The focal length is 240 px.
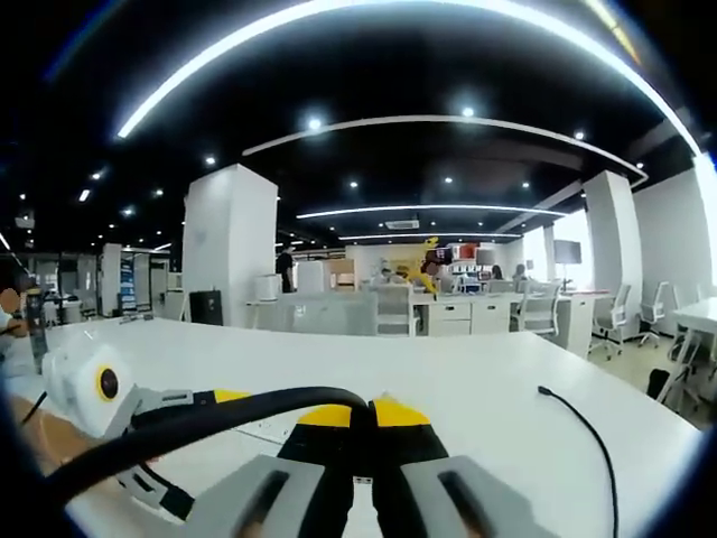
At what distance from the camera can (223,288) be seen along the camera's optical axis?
253.6 cm

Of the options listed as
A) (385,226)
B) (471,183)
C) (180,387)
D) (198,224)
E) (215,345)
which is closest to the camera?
(180,387)

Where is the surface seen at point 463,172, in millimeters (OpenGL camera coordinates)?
(1793, 1985, -3558)

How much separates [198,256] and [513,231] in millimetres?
6611

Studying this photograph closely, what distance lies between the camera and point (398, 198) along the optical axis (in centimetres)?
491.2

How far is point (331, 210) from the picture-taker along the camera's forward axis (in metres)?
5.12

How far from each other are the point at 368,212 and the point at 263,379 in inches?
207.50

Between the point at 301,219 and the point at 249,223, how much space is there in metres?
2.40

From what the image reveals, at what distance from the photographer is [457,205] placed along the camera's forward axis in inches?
186.90

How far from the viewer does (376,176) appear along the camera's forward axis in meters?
3.95

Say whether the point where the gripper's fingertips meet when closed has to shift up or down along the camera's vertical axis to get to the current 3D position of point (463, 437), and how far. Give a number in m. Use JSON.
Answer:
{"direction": "down", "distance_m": 0.152}

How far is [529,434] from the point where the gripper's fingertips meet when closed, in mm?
281

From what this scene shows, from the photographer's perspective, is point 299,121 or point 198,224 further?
point 198,224

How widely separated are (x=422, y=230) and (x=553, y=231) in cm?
385.3

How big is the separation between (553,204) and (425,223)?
133.16 inches

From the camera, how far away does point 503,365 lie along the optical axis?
1.566 feet

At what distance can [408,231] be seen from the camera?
5.06 meters

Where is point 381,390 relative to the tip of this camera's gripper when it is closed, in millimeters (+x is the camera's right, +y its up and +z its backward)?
(27, -148, -294)

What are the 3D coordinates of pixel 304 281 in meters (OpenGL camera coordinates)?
(-0.586, 0.029, -2.383)

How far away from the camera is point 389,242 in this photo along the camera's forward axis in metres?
5.33

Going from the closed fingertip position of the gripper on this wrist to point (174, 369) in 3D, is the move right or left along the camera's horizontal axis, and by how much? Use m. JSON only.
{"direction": "left", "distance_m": 0.491}

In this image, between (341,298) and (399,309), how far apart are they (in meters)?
1.26

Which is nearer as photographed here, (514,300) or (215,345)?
(215,345)

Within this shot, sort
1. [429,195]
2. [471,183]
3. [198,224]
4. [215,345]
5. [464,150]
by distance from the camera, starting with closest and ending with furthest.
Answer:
[215,345] < [198,224] < [464,150] < [471,183] < [429,195]

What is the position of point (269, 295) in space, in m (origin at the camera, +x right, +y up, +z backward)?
(-1.037, -0.120, -2.536)

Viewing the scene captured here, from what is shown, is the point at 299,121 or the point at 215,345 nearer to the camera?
the point at 215,345

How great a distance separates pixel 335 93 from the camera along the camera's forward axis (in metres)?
1.86
